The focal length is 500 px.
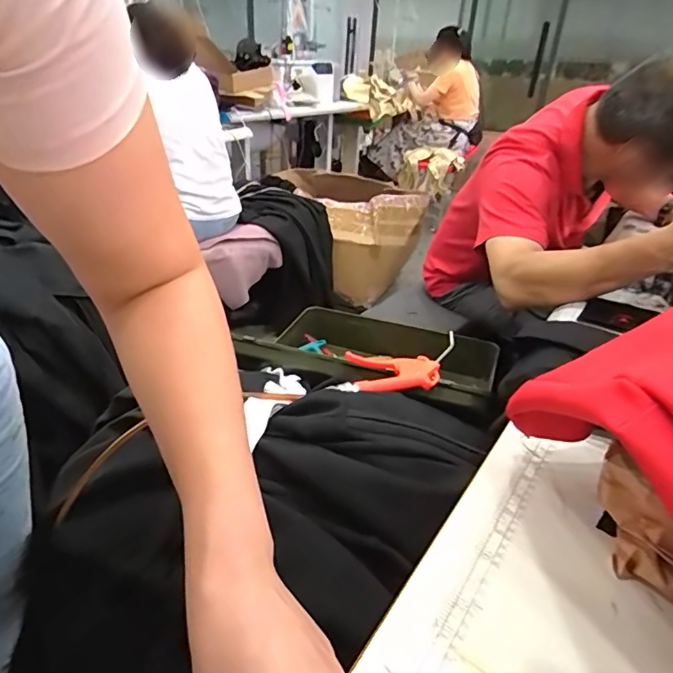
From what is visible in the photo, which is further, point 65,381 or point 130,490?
point 65,381

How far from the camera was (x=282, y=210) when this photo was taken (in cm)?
210.7

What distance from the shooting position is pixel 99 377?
136.2 cm

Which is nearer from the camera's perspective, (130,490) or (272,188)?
(130,490)

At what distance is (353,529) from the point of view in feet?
1.693

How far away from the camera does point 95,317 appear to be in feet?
4.629

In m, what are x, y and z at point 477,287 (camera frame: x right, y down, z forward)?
(0.349, -0.121, 1.280)

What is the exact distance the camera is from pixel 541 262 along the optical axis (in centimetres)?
85.9

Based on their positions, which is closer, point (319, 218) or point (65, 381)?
point (65, 381)

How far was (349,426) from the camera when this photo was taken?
1.909ft

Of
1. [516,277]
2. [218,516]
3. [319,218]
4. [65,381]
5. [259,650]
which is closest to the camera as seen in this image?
[259,650]

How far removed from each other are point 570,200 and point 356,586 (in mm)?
911

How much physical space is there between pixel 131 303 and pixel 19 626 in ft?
1.533

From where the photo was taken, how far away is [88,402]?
1.245 m

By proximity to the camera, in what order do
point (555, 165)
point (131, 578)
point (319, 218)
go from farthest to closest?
point (319, 218) > point (555, 165) > point (131, 578)

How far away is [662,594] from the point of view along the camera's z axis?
385 millimetres

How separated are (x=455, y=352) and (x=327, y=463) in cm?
63.5

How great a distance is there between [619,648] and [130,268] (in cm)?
40.9

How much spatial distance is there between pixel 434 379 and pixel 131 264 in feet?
1.576

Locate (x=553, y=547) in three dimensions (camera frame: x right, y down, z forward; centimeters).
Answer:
(17.6, 17.2, 42.0)

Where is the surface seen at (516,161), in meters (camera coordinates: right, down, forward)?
(0.338, -0.332, 0.979)

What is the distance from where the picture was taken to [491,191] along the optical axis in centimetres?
99.1

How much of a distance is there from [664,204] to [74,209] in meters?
1.318
